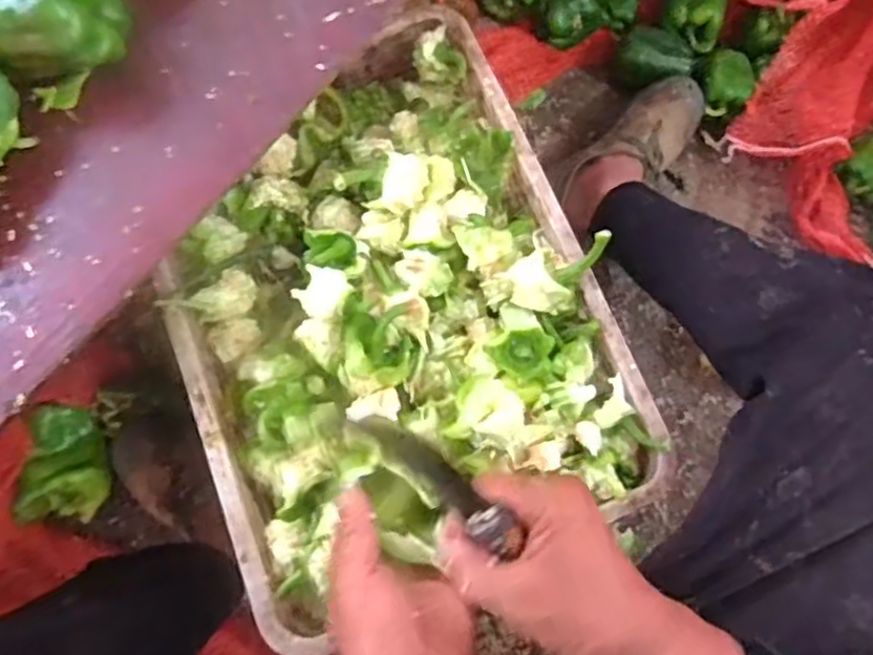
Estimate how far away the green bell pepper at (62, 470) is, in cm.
82.8
